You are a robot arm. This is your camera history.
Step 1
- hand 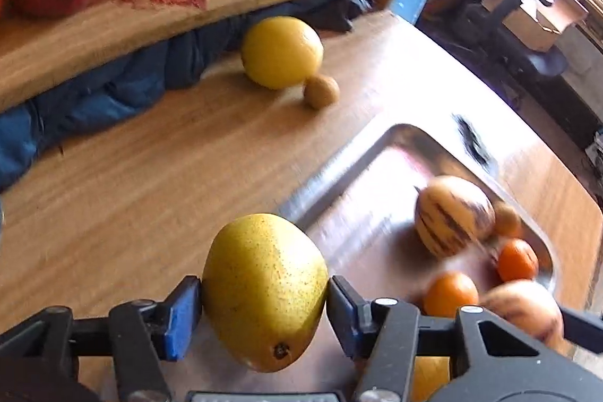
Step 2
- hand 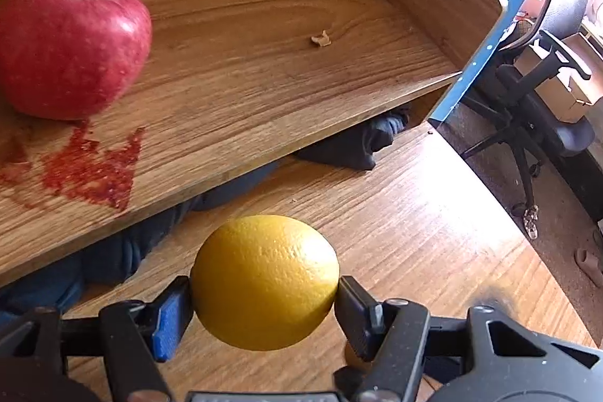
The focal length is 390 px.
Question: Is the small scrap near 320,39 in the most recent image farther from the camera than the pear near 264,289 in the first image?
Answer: yes

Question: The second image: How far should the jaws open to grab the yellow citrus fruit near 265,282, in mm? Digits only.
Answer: 53

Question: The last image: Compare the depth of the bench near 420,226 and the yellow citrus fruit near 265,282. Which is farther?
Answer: bench

